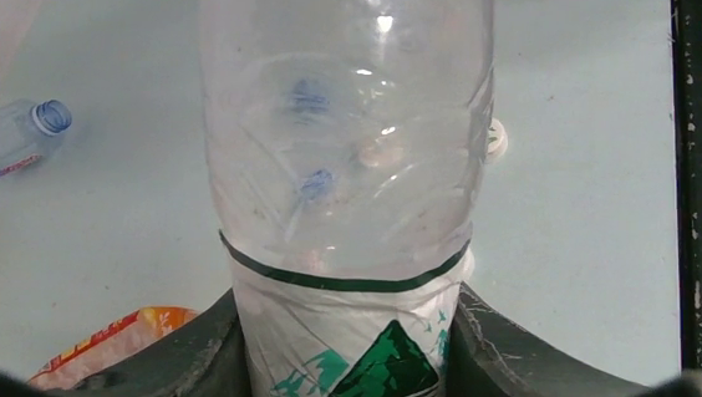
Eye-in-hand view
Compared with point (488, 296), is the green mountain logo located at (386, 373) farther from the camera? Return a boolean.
False
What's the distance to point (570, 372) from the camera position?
7.4 cm
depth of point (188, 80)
50.5 cm
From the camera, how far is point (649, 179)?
30.0 cm
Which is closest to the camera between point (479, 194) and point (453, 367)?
Point (453, 367)
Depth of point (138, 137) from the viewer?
49.6 cm
